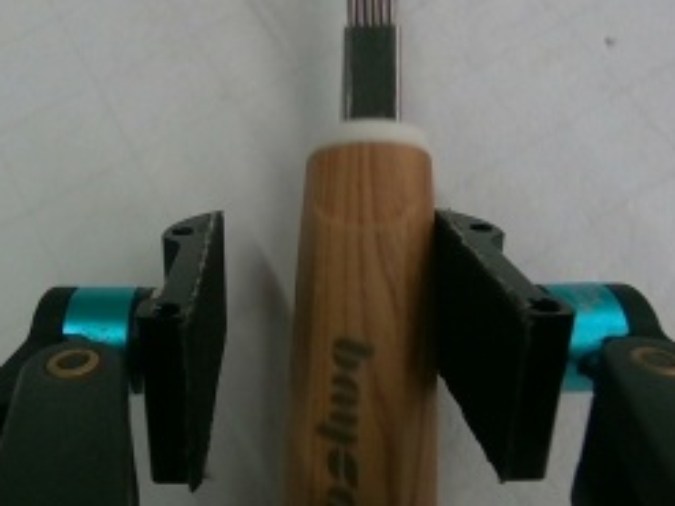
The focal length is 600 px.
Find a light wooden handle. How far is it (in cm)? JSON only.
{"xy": [364, 408], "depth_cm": 7.8}
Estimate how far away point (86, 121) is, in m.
0.123
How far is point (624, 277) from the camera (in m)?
0.109
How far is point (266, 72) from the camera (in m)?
0.124
